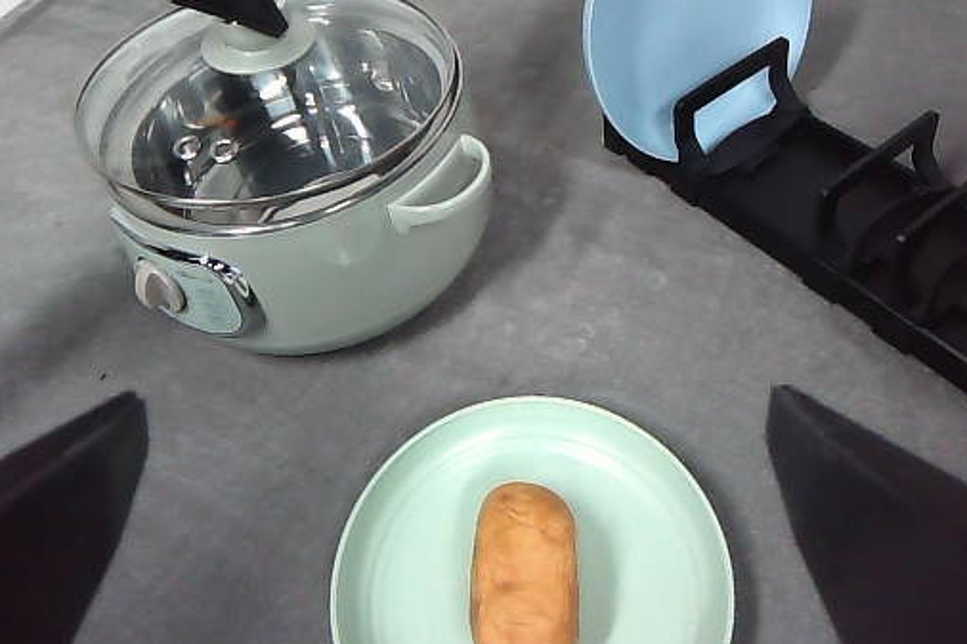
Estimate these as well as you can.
[request] Give me the depth of the dark grey table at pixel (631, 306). Answer in cm. No need to be exact. Format: JSON
[reply] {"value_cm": 57}
[request] please estimate depth for the green plate
Answer in cm. No need to be exact. Format: JSON
[reply] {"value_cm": 45}
[request] What's the actual width across the steamer in cm? No need to be exact. Format: JSON
[reply] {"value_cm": 22}
